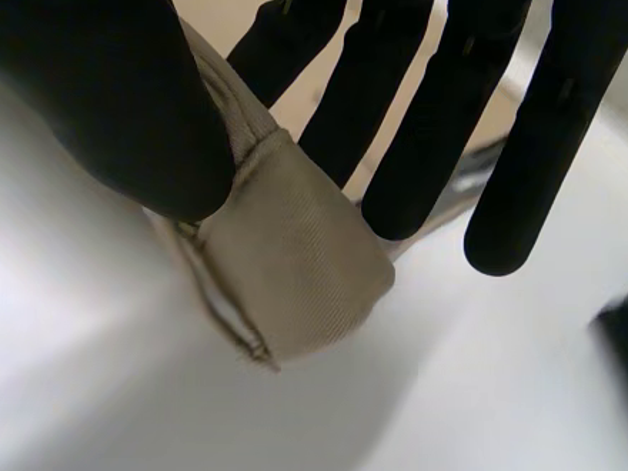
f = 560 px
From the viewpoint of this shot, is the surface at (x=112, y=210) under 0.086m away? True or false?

false

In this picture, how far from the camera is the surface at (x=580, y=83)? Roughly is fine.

approx. 0.11m

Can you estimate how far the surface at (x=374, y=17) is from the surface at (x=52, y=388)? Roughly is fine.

approx. 0.13m

